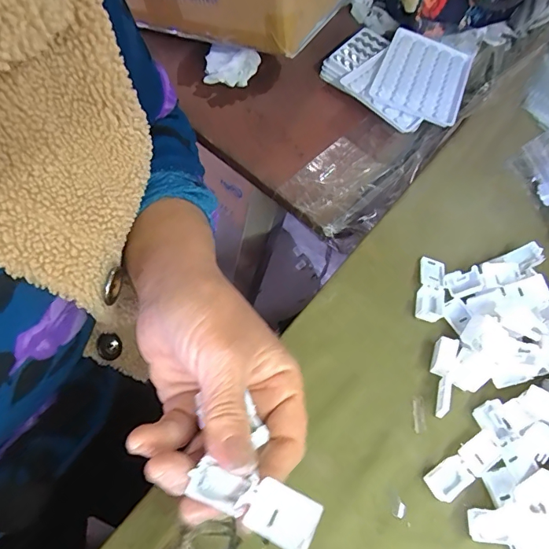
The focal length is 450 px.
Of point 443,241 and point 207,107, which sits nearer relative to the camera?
point 443,241

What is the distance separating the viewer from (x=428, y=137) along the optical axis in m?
0.481

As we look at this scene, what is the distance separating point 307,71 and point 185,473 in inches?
18.68

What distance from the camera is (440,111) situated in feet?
1.543

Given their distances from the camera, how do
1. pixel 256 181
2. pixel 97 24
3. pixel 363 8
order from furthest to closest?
pixel 363 8
pixel 256 181
pixel 97 24

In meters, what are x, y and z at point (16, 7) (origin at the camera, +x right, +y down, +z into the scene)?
(-0.091, -0.094, 0.157)

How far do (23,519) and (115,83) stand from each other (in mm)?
311

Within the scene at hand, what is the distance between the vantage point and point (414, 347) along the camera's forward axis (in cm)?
32.9

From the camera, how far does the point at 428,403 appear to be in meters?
0.311

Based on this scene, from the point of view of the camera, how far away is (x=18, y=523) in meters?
0.324

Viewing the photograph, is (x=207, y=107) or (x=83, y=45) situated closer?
(x=83, y=45)

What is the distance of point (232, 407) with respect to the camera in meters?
0.204

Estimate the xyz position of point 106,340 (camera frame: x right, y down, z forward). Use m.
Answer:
(-0.144, 0.056, 0.381)

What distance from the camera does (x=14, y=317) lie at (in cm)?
24.5

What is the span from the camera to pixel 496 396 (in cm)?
31.0

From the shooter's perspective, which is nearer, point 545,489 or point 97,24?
point 97,24

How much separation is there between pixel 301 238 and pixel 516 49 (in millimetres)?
618

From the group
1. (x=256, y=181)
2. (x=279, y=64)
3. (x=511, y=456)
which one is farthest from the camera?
(x=279, y=64)

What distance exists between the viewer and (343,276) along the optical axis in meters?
0.356

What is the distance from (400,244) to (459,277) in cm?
5.5

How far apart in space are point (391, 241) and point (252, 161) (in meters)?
0.158

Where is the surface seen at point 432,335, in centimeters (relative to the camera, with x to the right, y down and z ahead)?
(11.8, 4.6, 33.4)

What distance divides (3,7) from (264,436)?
0.202 meters
